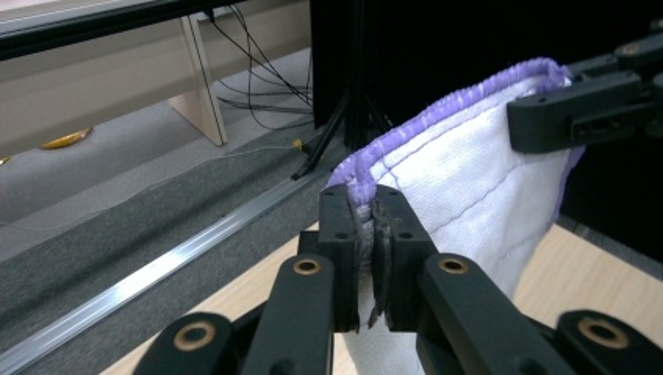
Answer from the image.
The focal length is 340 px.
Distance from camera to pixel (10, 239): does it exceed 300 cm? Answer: No
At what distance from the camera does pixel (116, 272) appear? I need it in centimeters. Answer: 114.7
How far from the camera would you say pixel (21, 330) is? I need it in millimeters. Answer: 1004
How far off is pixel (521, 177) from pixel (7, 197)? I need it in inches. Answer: 75.2
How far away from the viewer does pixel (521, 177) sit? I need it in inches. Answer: 5.6
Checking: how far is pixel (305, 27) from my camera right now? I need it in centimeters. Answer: 163.8
